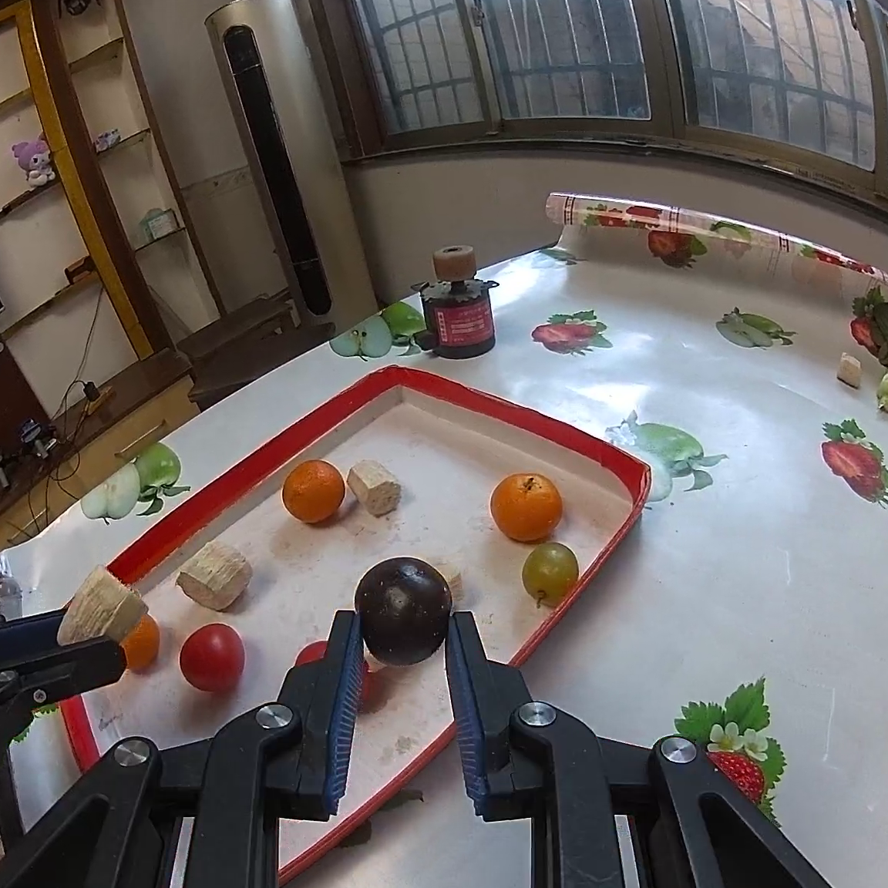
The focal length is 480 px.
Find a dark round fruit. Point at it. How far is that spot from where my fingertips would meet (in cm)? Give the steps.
Where the fingertips would meet: pixel (404, 634), depth: about 12.9 cm
Dark round fruit: pixel (402, 600), depth: about 11.3 cm
Forward = object depth - fingertip depth = 11.3 - 12.9 = -1.6 cm
Right of the fingertips: about 0.0 cm
Down from the fingertips: about -1.3 cm
Straight-line distance = sqrt(forward^2 + right^2 + down^2) = sqrt((-1.6)^2 + 0.0^2 + (-1.3)^2) = 2.1 cm
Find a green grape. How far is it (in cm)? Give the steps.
Location: (548, 572)
Edge pixels: (529, 594), (570, 549)
Size in the image = sqrt((570 - 529)^2 + (594 - 549)^2) = 61 px
Physical size: about 2.7 cm
Distance from the camera = focal length * physical size / size in the image = 480 * 2.7 / 61 = 21.2 cm
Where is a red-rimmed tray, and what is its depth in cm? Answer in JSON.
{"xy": [449, 440], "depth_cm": 30.5}
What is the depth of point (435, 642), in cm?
11.7
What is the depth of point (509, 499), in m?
0.22
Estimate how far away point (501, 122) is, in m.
1.23
